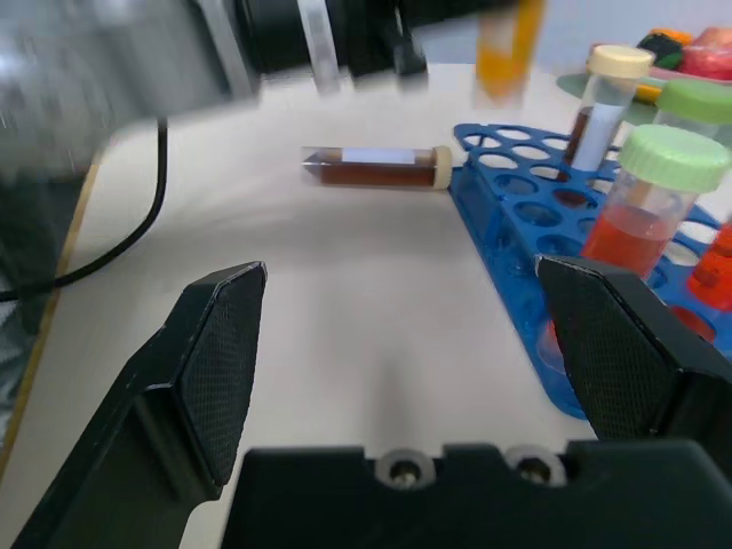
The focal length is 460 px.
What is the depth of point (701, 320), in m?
0.196
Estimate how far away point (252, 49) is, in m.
0.182
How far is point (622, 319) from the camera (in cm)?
7.2
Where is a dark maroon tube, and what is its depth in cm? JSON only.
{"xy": [378, 166], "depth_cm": 33.4}
